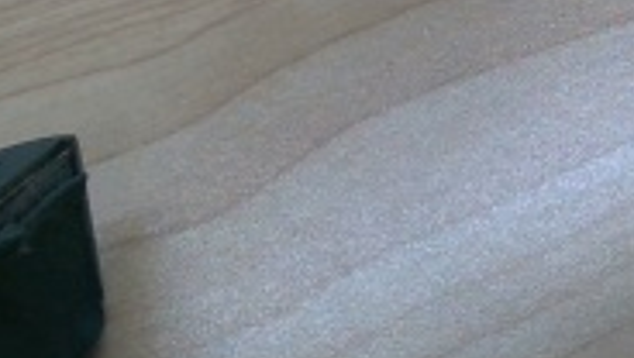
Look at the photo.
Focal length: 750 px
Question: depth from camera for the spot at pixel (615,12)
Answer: 12.9 cm

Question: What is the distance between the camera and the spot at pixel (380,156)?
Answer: 12.5 cm

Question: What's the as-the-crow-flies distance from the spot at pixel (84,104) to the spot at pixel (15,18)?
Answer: 2.2 cm

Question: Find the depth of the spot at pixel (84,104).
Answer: 13.4 cm

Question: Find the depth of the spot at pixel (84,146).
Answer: 13.2 cm

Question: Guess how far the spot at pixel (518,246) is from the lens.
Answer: 11.7 cm

